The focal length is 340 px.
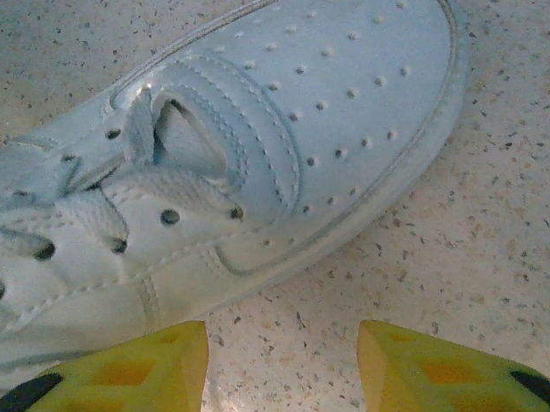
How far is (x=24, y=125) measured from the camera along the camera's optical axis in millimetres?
170

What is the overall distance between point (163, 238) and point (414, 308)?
97mm

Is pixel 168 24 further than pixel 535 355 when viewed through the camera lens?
Yes

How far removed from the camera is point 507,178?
127 mm

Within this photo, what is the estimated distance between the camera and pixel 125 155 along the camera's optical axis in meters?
0.087

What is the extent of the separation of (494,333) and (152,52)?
0.607 ft

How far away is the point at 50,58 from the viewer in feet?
0.557

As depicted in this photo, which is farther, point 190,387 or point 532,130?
point 532,130

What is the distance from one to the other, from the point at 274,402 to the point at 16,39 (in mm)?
213

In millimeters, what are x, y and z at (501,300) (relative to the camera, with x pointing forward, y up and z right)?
(124, -35, 83)

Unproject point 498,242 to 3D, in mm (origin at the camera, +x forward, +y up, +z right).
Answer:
(126, -14, 83)

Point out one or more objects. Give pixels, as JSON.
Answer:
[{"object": "shoe", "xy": [258, 146]}]

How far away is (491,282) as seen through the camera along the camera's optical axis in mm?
125

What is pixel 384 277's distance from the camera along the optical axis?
132 millimetres

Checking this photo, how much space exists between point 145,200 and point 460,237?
0.367ft

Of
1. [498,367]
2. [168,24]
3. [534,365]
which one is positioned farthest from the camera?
[168,24]

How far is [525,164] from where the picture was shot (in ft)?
0.414

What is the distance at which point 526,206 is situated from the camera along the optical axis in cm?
12.5
